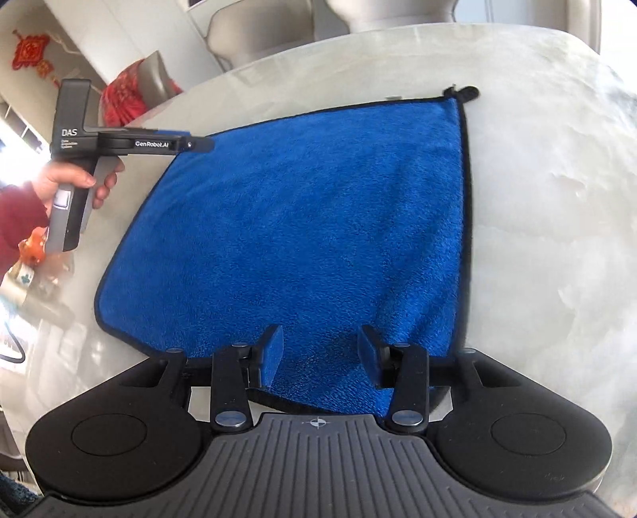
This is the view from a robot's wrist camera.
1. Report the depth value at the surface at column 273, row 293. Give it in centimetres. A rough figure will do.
roughly 22 centimetres
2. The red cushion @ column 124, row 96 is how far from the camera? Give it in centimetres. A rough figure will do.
roughly 88 centimetres
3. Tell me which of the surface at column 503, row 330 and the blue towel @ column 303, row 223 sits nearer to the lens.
the surface at column 503, row 330
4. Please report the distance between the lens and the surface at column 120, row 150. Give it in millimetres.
roughly 236 millimetres
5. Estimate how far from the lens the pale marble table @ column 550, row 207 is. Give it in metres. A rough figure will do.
roughly 0.20 metres
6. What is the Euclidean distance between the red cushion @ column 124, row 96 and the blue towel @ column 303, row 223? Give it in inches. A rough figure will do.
roughly 49 inches
